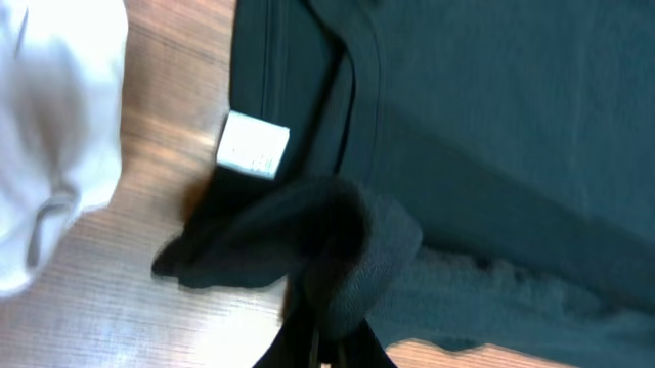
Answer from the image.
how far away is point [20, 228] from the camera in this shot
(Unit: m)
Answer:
The camera is 0.111 metres from point [20, 228].
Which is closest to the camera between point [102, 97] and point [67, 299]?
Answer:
Point [102, 97] is the nearer one.
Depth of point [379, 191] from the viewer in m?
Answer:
About 0.210 metres from the camera.
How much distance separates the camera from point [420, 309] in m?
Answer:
0.231 metres.
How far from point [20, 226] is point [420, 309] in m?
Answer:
approx 0.219 metres
